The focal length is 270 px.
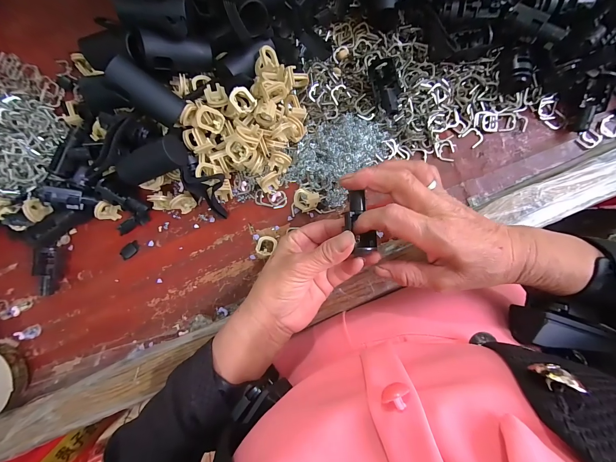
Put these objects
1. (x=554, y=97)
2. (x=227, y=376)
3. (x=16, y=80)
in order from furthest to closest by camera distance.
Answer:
(x=16, y=80)
(x=554, y=97)
(x=227, y=376)

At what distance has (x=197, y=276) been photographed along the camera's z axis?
308 millimetres

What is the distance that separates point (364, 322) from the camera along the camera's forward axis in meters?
0.250

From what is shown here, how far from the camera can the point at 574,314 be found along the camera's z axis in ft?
0.681

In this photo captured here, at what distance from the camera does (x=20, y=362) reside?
0.306 metres

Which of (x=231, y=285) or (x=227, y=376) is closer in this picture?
(x=227, y=376)

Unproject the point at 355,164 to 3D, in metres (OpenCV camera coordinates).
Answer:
(0.050, -0.070, 0.287)

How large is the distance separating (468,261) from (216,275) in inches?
9.71

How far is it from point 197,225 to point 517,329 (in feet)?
1.058

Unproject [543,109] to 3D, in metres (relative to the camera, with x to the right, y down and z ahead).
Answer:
(0.248, -0.128, 0.287)

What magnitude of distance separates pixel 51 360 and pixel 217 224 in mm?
248

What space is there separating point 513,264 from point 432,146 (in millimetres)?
153

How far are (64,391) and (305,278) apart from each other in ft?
1.002

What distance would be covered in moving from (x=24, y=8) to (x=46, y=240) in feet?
0.950

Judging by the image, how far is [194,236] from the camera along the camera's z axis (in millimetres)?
312

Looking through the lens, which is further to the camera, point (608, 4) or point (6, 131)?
point (6, 131)

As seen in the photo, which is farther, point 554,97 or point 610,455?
point 554,97

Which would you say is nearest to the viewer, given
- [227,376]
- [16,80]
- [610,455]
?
[610,455]

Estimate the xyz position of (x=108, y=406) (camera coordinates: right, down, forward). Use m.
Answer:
(-0.213, 0.188, 0.292)

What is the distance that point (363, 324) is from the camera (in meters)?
0.248

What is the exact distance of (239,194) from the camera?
0.307 meters

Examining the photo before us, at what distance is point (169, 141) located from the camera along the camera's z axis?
0.825 feet

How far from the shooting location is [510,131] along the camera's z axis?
0.951 ft
